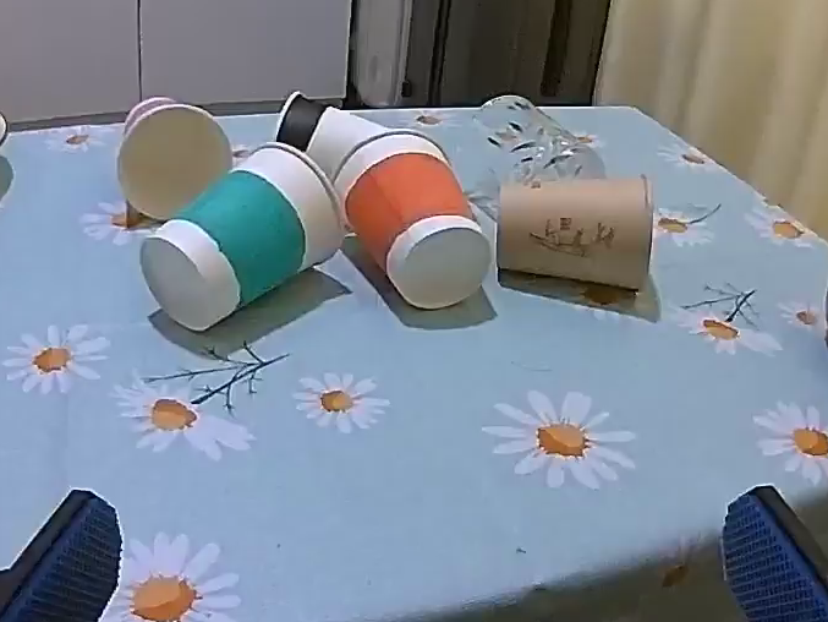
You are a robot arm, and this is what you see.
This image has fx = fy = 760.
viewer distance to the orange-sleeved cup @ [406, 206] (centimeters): 39.7
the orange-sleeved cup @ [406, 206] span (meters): 0.106
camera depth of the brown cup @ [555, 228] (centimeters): 41.9
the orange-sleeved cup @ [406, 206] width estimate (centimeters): 6.0
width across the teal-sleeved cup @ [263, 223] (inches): 2.4
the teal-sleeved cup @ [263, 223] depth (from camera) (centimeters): 36.9
